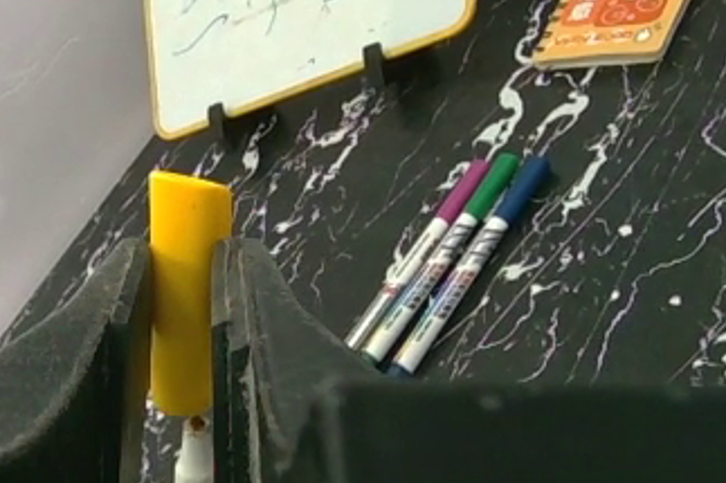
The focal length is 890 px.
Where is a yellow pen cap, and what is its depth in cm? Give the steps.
Pixel: (187, 293)
Opposite edges: (191, 176), (191, 414)
Size in pixels = 414 - 176 = 238 px
Real size ≈ 4.0 cm
Distance = focal length × real size / size in pixels = 890 × 4.0 / 238 = 15.0 cm
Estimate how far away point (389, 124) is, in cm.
59.2
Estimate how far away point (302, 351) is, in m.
0.092
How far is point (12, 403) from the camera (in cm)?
7.7
